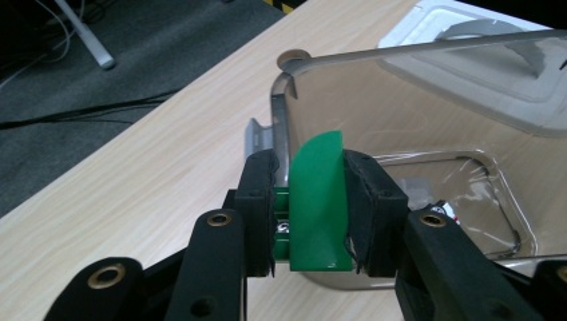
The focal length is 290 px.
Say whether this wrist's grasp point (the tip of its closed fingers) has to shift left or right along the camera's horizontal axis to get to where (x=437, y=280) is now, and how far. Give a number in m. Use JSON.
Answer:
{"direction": "right", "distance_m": 0.020}

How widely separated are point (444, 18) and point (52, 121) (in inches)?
62.02

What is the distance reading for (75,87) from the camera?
1.421m

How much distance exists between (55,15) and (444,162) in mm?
2082

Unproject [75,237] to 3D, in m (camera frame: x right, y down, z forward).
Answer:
(-0.223, 0.082, 0.309)

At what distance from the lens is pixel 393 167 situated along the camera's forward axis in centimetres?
30.8

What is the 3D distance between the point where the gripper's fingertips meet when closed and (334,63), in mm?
134

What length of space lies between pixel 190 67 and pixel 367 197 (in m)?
1.484

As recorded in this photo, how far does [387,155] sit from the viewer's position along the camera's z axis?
315 mm

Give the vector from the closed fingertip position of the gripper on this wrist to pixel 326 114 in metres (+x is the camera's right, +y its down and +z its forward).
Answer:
(0.030, -0.050, 0.151)

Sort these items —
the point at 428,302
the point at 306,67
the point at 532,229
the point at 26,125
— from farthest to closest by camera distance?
the point at 26,125
the point at 532,229
the point at 306,67
the point at 428,302

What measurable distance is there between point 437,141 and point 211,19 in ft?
5.215

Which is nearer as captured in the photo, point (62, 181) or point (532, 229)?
point (532, 229)

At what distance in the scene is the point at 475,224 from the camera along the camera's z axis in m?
0.270

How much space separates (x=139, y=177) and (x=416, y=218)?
33.5 cm

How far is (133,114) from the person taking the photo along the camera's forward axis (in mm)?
1286

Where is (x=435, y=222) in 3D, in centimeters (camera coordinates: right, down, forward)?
(3.7, 1.5, 7.1)

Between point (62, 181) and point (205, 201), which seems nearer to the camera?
point (205, 201)

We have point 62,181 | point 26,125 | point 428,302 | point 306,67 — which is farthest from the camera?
point 26,125

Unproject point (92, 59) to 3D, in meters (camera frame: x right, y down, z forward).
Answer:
(-1.006, -0.536, 1.522)

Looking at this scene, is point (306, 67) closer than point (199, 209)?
Yes

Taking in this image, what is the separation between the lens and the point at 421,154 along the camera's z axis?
312 millimetres

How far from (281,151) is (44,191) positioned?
0.330 m

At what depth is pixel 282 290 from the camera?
0.851 feet

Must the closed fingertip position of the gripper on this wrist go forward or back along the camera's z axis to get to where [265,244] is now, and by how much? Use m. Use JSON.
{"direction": "back", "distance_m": 0.033}

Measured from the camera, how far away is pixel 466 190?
287mm

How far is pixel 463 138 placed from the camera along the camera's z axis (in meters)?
0.318
